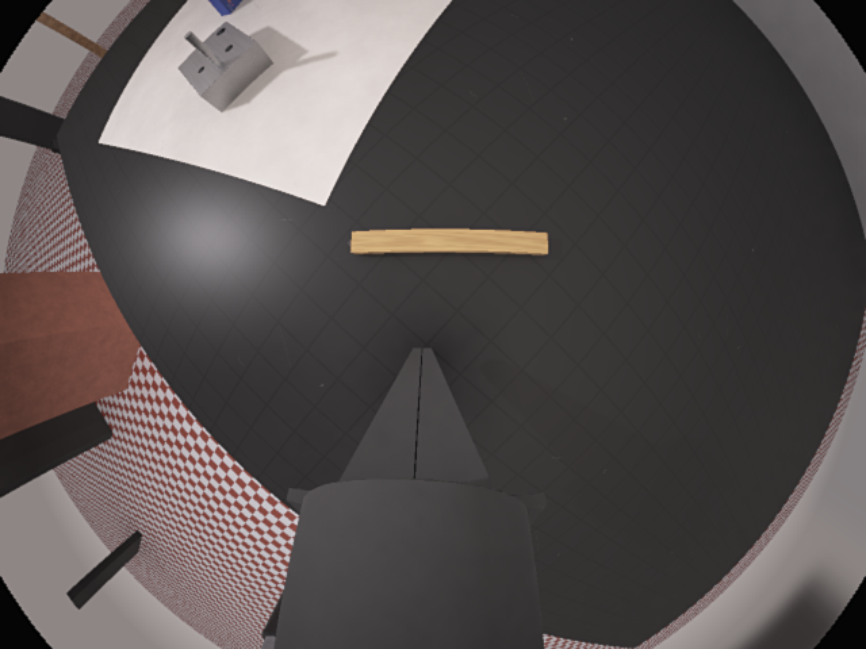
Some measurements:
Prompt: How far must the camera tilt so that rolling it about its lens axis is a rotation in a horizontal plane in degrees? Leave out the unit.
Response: 6

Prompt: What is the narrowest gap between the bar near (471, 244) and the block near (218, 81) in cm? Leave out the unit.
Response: 19.5

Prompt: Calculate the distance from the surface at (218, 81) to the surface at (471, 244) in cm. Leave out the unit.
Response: 26.1

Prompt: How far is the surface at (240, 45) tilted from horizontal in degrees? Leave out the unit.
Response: 1

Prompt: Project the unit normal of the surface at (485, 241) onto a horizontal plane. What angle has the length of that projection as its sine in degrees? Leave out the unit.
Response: 0

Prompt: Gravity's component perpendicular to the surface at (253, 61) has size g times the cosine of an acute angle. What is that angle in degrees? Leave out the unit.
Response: 90

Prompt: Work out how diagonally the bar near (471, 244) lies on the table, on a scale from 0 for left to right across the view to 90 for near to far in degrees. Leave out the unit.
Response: 0

